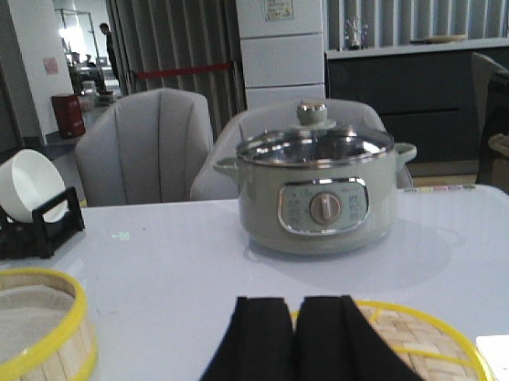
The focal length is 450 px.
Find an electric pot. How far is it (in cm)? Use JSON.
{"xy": [317, 189], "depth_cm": 58.9}
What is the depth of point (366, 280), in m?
0.585
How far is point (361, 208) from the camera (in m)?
0.607
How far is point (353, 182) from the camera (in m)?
0.596
